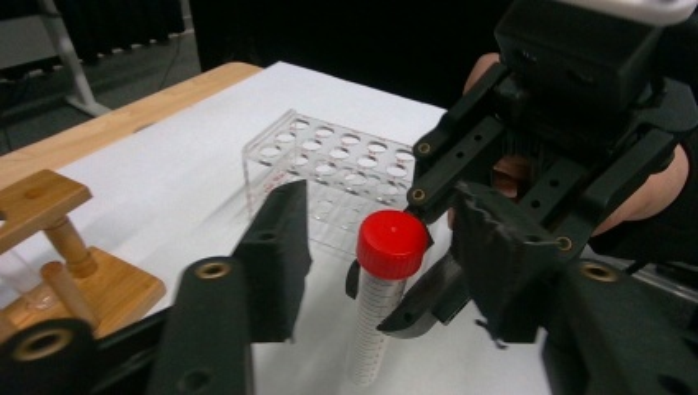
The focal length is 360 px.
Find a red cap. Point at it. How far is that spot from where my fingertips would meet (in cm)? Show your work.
Where the fingertips would meet: at (379, 221), depth ≈ 11.4 cm
Red cap: at (394, 239), depth ≈ 10.7 cm
Forward = object depth − fingertip depth = 10.7 − 11.4 = -0.7 cm
Right of the fingertips ≈ 0.4 cm
Down from the fingertips ≈ 0.5 cm
Distance = √(forward² + right² + down²) = √((-0.7)² + 0.4² + 0.5²) = 0.9 cm
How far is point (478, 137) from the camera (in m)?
0.151
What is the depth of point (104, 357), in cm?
6.0
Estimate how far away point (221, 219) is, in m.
0.313
